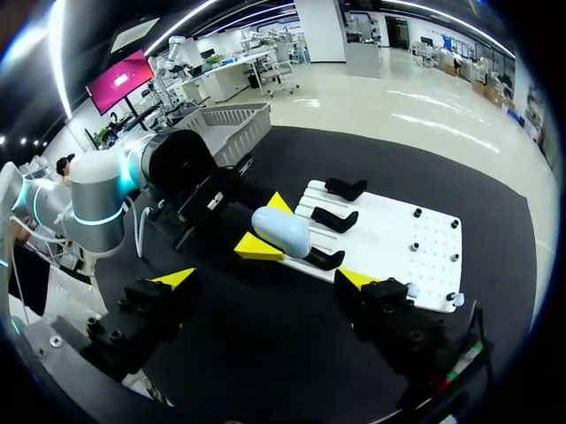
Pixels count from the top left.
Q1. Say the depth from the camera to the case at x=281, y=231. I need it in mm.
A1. around 136 millimeters

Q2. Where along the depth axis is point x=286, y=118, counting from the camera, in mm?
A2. around 2130 millimeters

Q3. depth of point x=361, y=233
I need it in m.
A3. around 0.248 meters

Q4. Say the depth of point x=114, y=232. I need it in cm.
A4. around 22.2 centimeters

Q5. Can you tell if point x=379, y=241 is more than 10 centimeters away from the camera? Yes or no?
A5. yes

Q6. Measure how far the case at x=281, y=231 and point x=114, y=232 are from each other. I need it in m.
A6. around 0.279 meters

